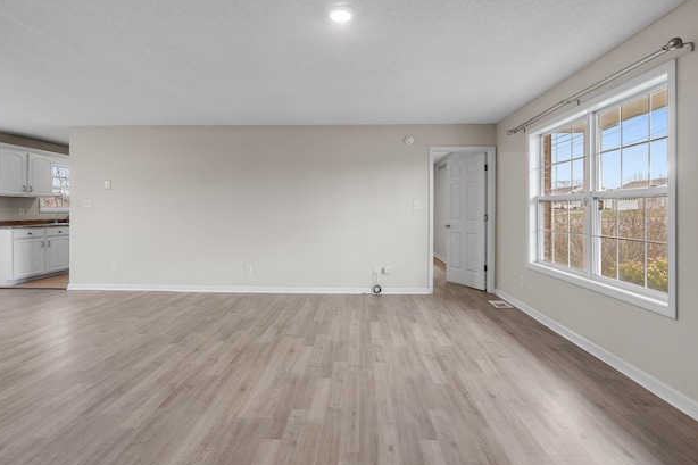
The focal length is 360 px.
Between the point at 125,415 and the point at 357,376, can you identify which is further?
the point at 357,376

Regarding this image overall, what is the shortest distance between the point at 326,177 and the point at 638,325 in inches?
149

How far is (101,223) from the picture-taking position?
5.27m

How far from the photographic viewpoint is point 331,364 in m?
2.71

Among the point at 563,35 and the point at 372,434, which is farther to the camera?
the point at 563,35

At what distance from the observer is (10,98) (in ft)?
13.0

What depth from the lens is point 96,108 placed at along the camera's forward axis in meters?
4.35

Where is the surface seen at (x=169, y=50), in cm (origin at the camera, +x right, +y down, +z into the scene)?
(-139, -141, 280)

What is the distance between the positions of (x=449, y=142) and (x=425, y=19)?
2914mm

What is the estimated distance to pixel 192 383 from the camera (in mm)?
2394

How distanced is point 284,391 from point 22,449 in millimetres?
1270

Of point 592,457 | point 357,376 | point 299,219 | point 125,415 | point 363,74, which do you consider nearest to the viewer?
point 592,457

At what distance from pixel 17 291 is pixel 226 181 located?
133 inches

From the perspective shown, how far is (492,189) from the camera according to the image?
199 inches

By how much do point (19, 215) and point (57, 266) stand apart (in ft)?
3.52

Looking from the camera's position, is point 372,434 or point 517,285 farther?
point 517,285

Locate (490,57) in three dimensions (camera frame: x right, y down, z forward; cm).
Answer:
(114, -141, 290)

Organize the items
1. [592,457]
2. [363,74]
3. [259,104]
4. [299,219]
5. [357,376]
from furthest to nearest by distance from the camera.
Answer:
[299,219], [259,104], [363,74], [357,376], [592,457]

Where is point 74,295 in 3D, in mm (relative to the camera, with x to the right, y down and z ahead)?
(-3745, 852, 4954)

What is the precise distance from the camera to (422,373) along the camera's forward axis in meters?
2.55

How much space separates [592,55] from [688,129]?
1073 mm

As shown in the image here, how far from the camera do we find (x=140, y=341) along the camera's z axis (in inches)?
125

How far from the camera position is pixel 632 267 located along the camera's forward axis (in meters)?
2.69
